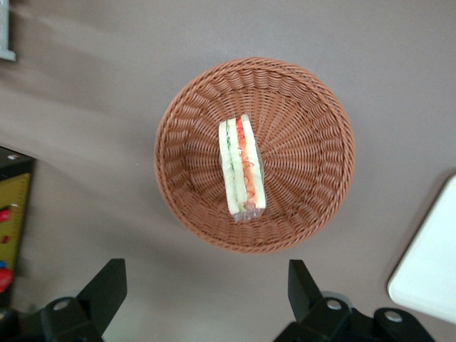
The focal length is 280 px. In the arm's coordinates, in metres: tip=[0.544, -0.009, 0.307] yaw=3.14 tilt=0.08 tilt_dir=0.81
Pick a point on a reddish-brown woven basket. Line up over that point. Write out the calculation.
Reddish-brown woven basket: pixel (301, 126)
Where the gripper would land: (227, 179)
Error right in the image ≈ 0.113 m
Error up in the image ≈ 0.064 m
Image right, in the arm's axes = (cos(yaw), sin(yaw)) = (cos(3.14), sin(3.14)) = (-1.000, 0.002)
Image up, in the arm's axes = (-sin(yaw), cos(yaw)) = (-0.002, -1.000)
Move = error right * image right + error up * image up = 0.113 * (-1.000, 0.002) + 0.064 * (-0.002, -1.000) = (-0.113, -0.064) m
Goal = tip + move = (0.544, -0.009) + (-0.113, -0.064) = (0.431, -0.073) m
Length of the move = sqrt((-0.113)^2 + (-0.064)^2) = 0.130 m
Lined up before the move (within 0.02 m)? 0.130 >= 0.02, so no
